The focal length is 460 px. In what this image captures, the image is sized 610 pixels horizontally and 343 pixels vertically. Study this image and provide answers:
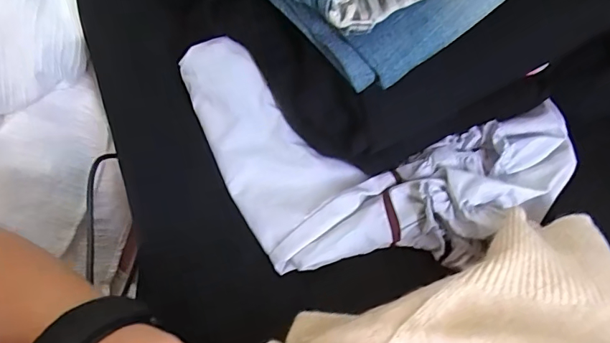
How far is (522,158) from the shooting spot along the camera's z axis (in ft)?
0.938

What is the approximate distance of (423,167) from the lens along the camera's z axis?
276 mm

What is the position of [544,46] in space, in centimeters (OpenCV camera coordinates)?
(13.3, -7.0, 25.6)

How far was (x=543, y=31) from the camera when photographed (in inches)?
9.78

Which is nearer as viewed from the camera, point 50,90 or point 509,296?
point 509,296

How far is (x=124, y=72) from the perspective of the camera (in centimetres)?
46.1

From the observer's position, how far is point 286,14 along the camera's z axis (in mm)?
287

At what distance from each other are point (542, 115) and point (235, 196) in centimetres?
20.0

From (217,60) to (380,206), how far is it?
15.0 cm

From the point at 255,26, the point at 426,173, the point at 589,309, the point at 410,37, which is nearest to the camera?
the point at 589,309

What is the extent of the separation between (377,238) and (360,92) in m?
0.083

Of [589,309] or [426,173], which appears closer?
[589,309]

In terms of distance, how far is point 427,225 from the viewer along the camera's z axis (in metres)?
0.259

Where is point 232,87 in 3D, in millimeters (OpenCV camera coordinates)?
(-49, -57, 311)

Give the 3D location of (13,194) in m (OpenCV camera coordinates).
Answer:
(-0.289, 0.022, 0.456)

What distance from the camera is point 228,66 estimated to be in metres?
0.315

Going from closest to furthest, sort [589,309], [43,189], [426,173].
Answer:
1. [589,309]
2. [426,173]
3. [43,189]

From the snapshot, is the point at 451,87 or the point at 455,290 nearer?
the point at 455,290

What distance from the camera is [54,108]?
47.6 cm

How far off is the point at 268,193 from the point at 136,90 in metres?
0.265

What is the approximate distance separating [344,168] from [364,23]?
0.296 ft

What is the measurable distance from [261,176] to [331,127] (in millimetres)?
53

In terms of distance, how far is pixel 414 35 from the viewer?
24.6 cm
